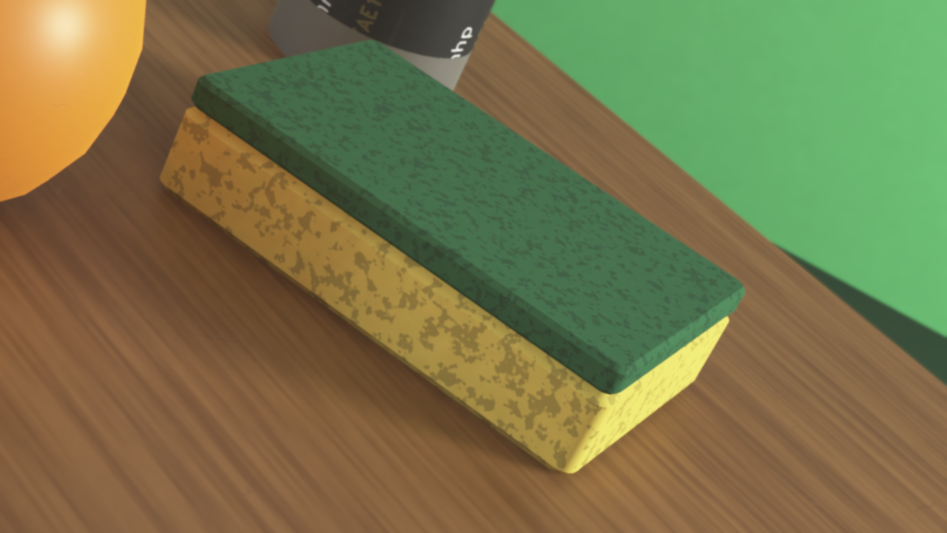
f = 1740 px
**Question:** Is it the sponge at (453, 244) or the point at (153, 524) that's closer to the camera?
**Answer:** point at (153, 524)

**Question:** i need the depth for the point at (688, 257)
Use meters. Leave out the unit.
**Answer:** 0.341

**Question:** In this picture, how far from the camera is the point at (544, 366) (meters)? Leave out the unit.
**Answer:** 0.295

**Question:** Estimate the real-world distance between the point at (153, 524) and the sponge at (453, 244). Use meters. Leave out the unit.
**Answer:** 0.081

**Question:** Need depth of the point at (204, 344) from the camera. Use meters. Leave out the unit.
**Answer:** 0.289

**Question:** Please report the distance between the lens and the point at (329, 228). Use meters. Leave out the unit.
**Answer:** 0.309

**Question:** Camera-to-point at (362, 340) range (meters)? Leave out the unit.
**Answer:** 0.311

